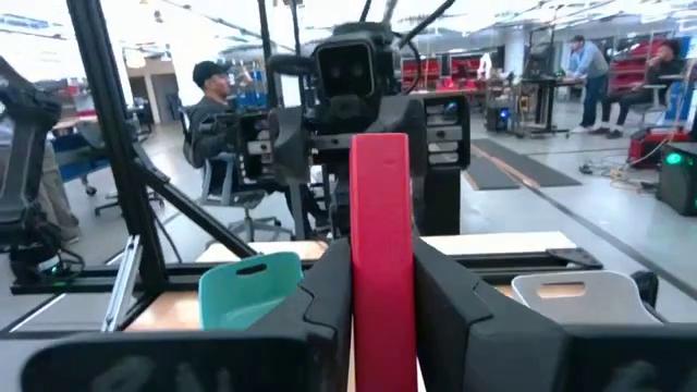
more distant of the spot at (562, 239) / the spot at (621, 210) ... The spot at (621, 210)
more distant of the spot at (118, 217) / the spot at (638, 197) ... The spot at (118, 217)
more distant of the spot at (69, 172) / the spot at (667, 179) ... The spot at (69, 172)
